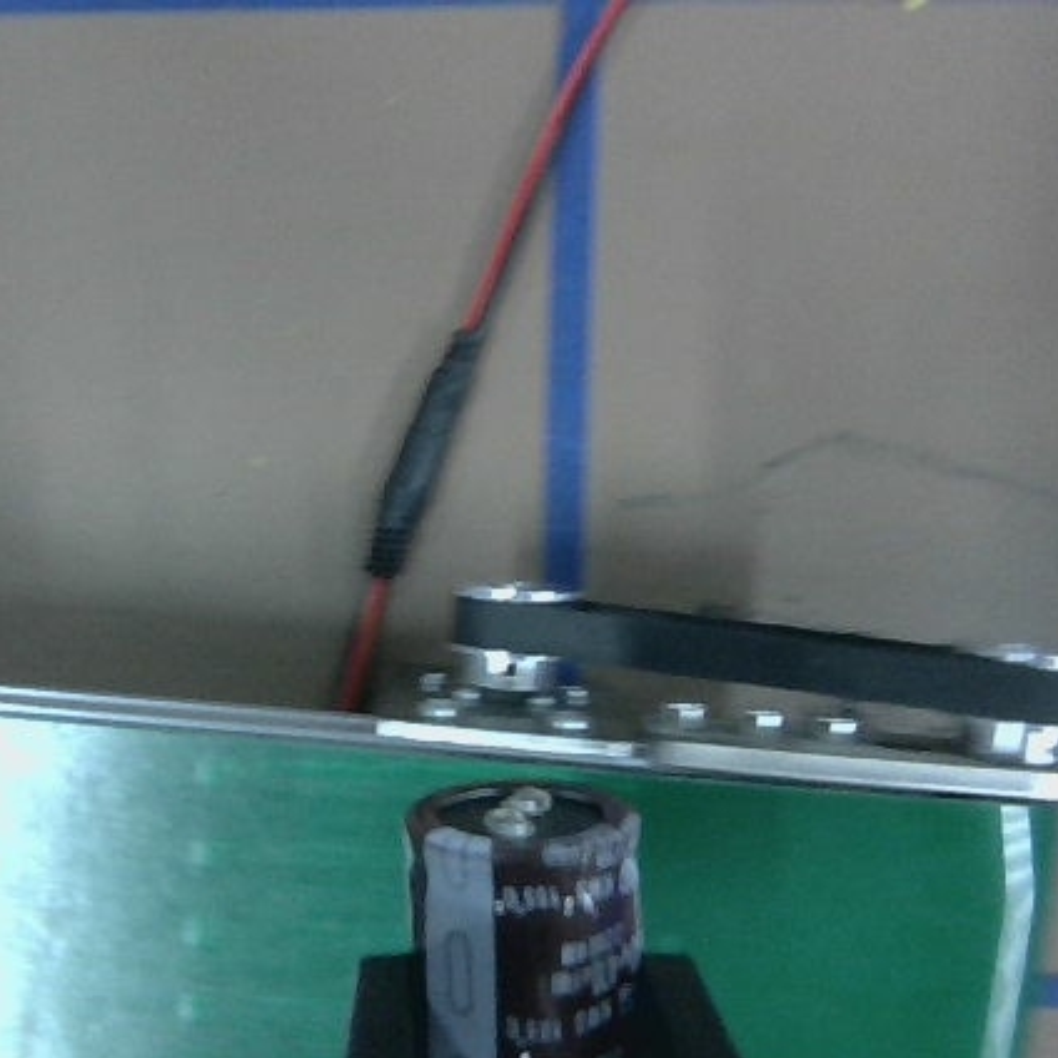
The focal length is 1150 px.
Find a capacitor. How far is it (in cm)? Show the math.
Position in the image: (522, 867)
Edges: (426, 992), (633, 987)
Size in pixels = sqrt((633 - 426)**2 + (992 - 987)**2) = 207 px
True size ~ 2.5 cm
Distance = focal length * true size / size in pixels = 1150 * 2.5 / 207 = 13.9 cm
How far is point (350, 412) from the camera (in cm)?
26.7
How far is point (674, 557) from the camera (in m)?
0.267
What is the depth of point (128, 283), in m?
0.267
